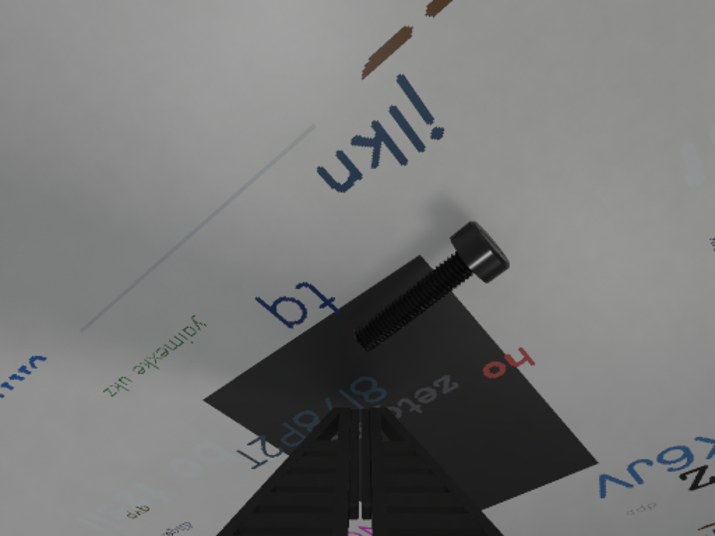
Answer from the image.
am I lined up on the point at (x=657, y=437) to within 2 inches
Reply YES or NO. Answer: NO
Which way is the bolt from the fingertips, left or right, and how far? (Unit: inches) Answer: right: 0.6 inches
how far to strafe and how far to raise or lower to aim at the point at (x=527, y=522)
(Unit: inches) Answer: right: 2.3 inches and down: 2.6 inches
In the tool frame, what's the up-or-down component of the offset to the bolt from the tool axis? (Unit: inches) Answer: up: 1.7 inches
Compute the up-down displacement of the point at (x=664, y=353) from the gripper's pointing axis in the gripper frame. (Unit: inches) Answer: up: 0.6 inches
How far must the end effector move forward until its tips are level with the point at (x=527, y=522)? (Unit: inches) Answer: 0.4 inches
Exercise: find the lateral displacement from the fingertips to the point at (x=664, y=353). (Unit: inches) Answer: right: 3.0 inches
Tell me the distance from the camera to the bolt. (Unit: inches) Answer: 3.1 inches
